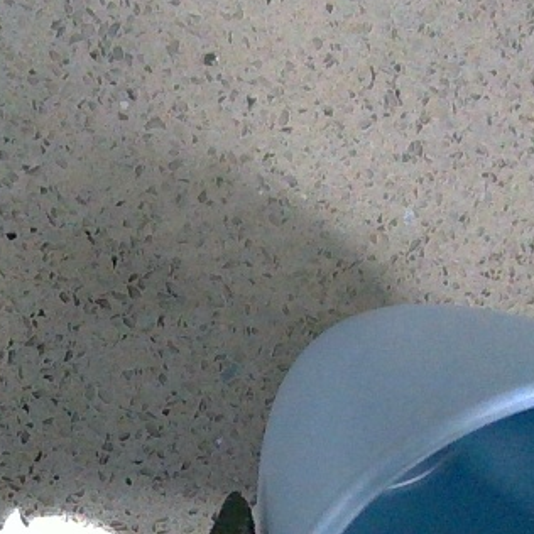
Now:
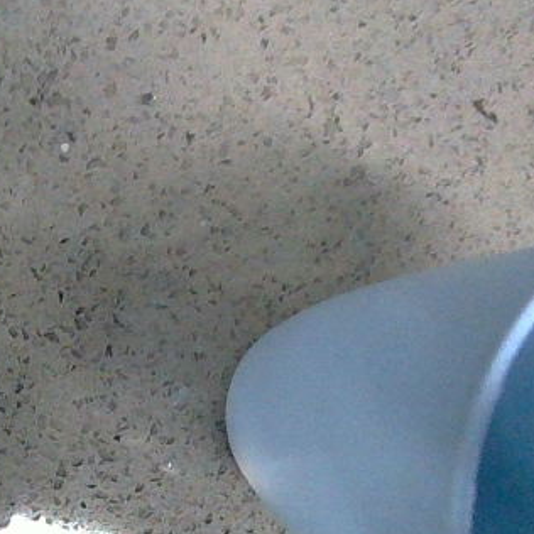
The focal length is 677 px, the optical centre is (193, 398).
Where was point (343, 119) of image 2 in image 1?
[404, 91]
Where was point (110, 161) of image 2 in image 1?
[170, 122]
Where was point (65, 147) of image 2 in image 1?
[124, 105]
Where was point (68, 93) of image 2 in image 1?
[130, 48]
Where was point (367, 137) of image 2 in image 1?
[427, 112]
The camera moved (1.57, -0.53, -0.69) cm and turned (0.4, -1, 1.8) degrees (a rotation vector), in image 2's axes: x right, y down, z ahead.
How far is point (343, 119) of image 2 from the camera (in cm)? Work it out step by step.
Same point in image 1: (404, 91)
Lens distortion: small
With the camera's turn undone = (404, 91) rotated by (-0.4, 1, -1.8) degrees = (407, 88)
Shift in x = 407 - 343 = 64 px
Pixels from centre = 407 - 193 = 214 px
Depth = (focal length * move right - pixels from centre * move ahead) / shift = (677 * 1.57 - 214 * (-0.69)) / 64 = (1062.89 - (-147.66)) / 64 = 1210.55 / 64 = 18.9 cm
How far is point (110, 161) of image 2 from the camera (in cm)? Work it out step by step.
Same point in image 1: (170, 122)
Lens distortion: small
With the camera's turn undone = (170, 122) rotated by (-0.4, 1, -1.8) degrees = (173, 128)
Shift in x = 173 - 110 = 63 px
Pixels from centre = 173 - 193 = -20 px
Depth = (focal length * move right - pixels from centre * move ahead) / shift = (677 * 1.57 - (-20) * (-0.69)) / 63 = (1062.89 - 13.8) / 63 = 1049.09 / 63 = 16.7 cm
